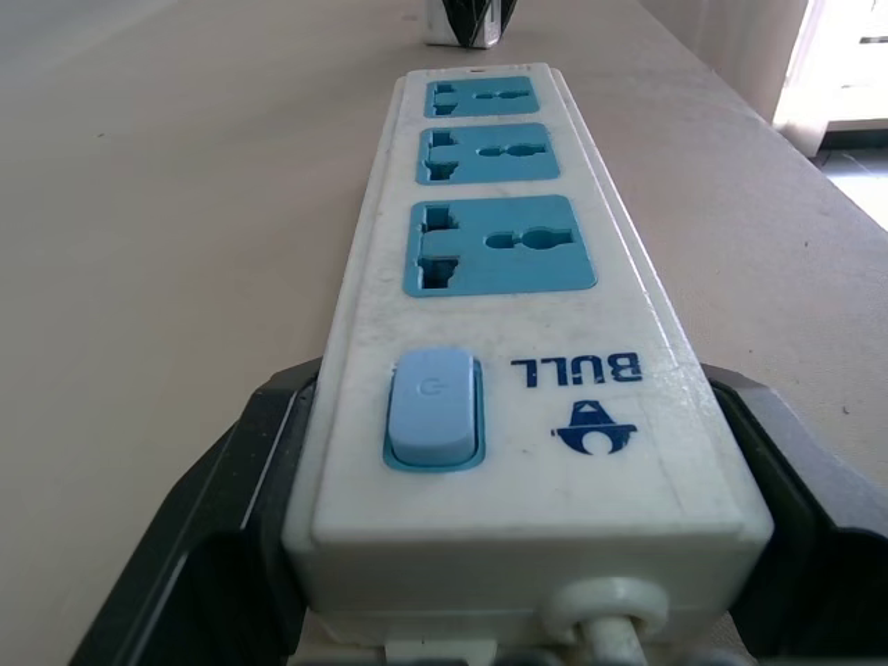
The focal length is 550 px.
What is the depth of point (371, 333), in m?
0.085
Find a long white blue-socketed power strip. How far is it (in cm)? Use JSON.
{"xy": [525, 475], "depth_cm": 6.5}
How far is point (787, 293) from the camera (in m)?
0.139
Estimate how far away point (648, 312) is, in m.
0.085
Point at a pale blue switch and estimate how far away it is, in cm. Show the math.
Pixel: (433, 387)
Edges: (390, 407), (473, 405)
Apparent size = sqrt((473 - 390)**2 + (407 - 405)**2) = 83 px
Actual size ~ 1.0 cm
Distance from the camera = focal length * actual size / apparent size = 550 * 1.0 / 83 = 6.6 cm
